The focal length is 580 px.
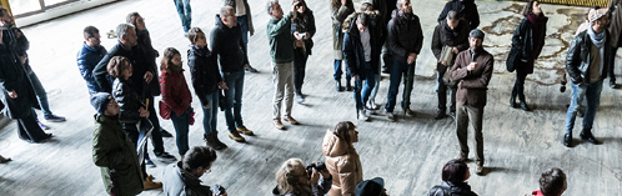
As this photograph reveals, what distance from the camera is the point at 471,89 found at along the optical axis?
5.43m

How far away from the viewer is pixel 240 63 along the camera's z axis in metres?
6.15

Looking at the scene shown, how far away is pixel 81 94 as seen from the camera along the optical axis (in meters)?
8.04

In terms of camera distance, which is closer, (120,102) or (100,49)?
(120,102)

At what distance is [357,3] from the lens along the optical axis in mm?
11733

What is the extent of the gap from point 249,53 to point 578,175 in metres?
5.16

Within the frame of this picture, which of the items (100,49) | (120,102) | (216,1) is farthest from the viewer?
(216,1)

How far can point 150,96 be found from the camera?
614 cm

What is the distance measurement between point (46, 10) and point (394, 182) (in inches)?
310

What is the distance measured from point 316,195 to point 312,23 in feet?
12.1

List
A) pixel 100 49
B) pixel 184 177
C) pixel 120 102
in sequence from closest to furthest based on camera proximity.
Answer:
1. pixel 184 177
2. pixel 120 102
3. pixel 100 49

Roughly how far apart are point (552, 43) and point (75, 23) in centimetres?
841

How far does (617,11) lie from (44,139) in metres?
7.17

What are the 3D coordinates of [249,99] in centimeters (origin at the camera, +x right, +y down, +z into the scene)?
(-79, 1, 773)

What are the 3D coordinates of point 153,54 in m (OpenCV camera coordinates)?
(-1.70, -0.48, 6.44)

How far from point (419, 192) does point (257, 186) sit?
162 cm

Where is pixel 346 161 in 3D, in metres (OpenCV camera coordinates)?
(0.26, 0.44, 4.06)

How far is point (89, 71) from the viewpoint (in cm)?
620

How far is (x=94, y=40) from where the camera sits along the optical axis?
6070 mm

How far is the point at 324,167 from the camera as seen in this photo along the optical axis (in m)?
4.00

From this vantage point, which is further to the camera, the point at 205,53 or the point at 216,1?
the point at 216,1

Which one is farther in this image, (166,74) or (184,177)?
(166,74)

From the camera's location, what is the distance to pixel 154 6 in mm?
11339
